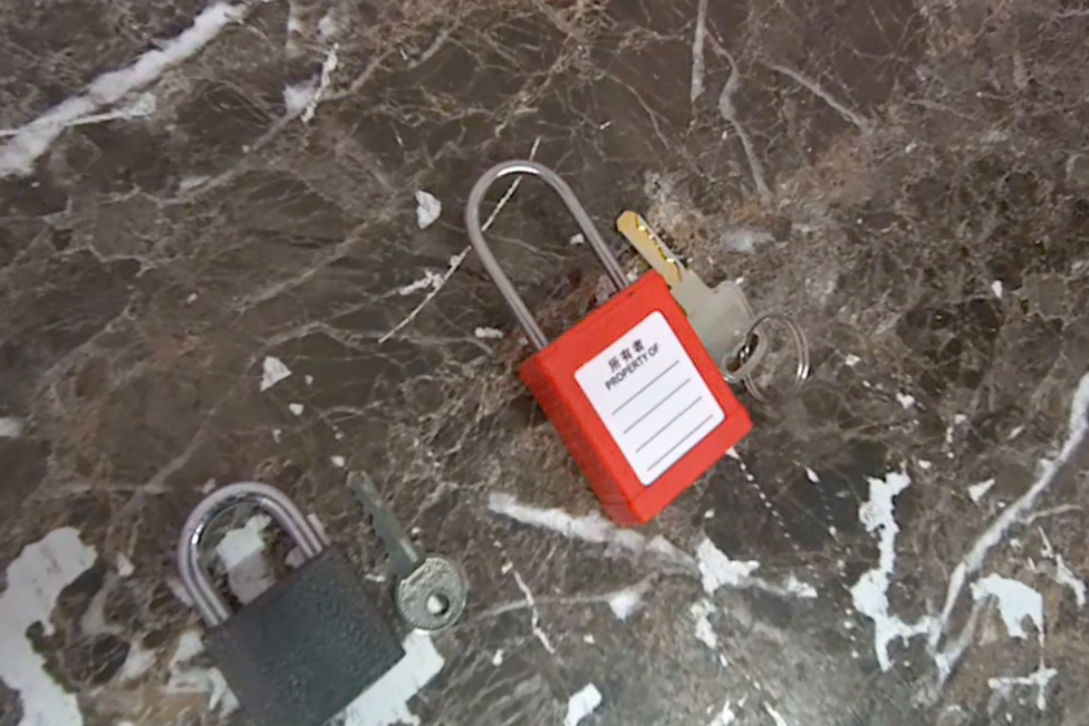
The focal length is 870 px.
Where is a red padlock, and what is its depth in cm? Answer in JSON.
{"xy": [634, 398], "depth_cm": 20.8}
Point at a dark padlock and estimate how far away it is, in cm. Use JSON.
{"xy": [306, 646], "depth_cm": 18.2}
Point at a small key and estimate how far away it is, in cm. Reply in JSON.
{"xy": [427, 576], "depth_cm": 20.4}
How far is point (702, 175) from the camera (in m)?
0.249
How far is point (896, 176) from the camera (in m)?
0.273
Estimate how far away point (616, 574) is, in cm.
22.0
